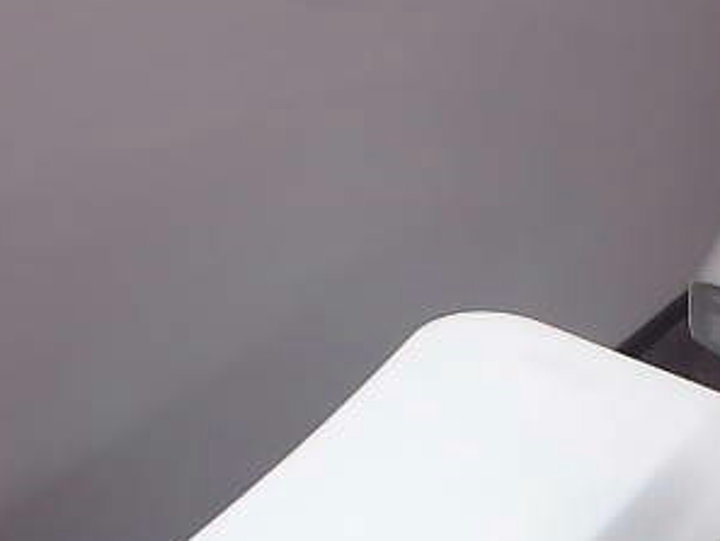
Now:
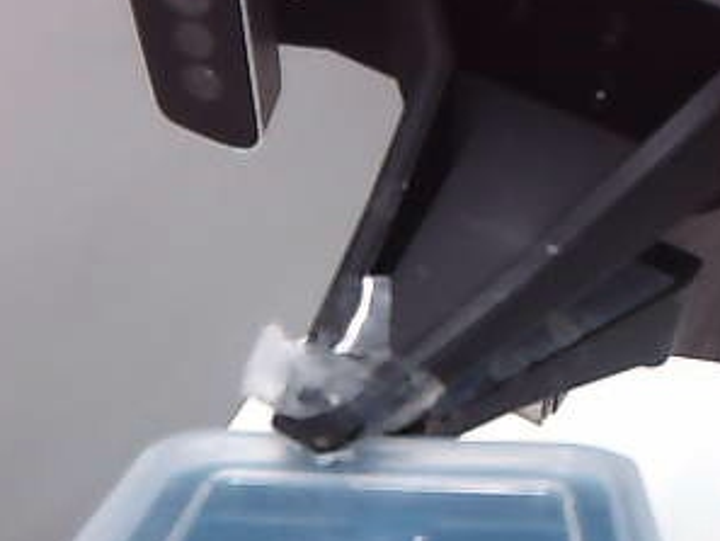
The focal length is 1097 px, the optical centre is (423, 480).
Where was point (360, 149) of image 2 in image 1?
[495, 154]
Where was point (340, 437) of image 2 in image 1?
moved
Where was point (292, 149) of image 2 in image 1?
[436, 137]
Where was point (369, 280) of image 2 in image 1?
moved
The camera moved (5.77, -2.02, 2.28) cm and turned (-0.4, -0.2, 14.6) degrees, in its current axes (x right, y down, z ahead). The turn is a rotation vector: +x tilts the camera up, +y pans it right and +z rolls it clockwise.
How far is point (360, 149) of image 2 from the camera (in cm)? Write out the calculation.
Same point in image 1: (495, 154)
Lens distortion: small
Without the rotation = (495, 154) rotated by (0.4, 0.2, -14.6) degrees = (413, 138)
Disparity in x = 413 - 360 = 53 px
Pixels from centre = 413 - 423 = -10 px
Depth = (focal length × move right - pixels from centre × move ahead) / disparity = (1097 × 5.77 - (-10) × 2.28) / 53 = (6329.69 - (-22.8)) / 53 = 6352.49 / 53 = 119.9 cm
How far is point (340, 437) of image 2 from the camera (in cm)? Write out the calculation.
Same point in image 1: it moved, so can't triangulate
Depth by eye ≈ 15.4 cm
